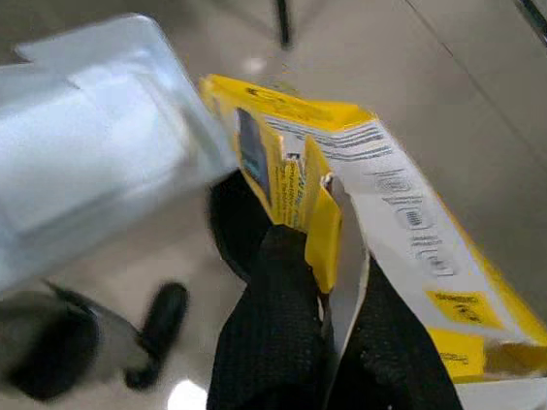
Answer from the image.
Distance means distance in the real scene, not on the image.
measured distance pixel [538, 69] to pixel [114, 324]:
36 in.
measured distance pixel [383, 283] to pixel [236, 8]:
38 in.
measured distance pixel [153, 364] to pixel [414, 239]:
25 in.
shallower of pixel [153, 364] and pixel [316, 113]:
Pixel [316, 113].
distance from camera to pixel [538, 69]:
32 in.
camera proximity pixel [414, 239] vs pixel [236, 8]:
Pixel [414, 239].
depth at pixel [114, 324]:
18 in.
